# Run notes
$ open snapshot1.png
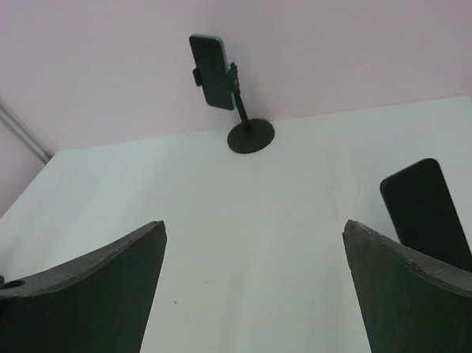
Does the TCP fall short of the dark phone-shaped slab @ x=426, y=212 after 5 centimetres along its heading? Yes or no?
yes
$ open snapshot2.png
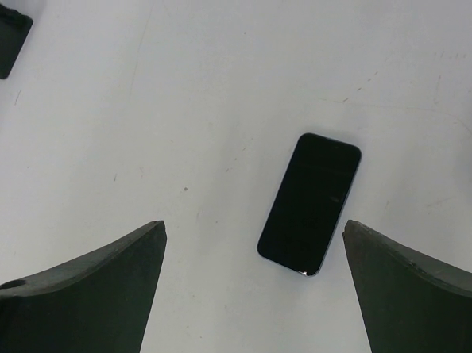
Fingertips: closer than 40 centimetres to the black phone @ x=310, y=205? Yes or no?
yes
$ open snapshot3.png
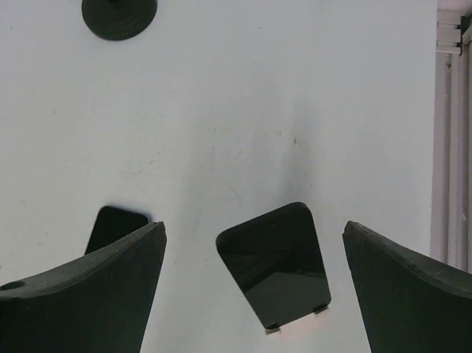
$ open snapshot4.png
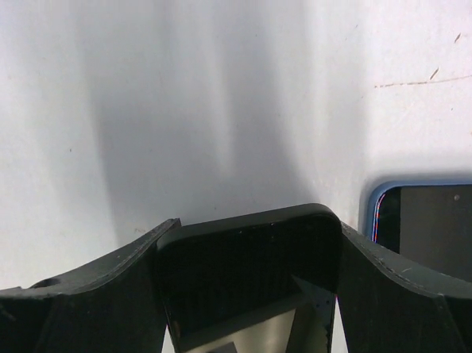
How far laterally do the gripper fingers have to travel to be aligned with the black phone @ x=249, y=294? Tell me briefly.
Roughly 0.2 centimetres left for the black phone @ x=249, y=294.
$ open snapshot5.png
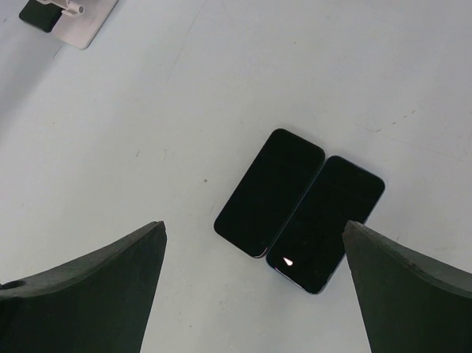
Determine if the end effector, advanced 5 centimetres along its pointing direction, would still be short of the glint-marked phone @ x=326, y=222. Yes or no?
yes
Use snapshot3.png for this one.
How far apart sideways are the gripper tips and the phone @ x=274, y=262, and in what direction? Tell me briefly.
1.5 centimetres right.
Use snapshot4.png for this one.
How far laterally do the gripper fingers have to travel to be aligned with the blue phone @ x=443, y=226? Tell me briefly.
Around 9.8 centimetres right.
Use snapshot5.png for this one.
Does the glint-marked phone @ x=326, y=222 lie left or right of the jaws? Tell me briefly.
Hmm, right.
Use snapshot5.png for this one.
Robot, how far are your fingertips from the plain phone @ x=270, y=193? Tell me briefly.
21.1 centimetres away.
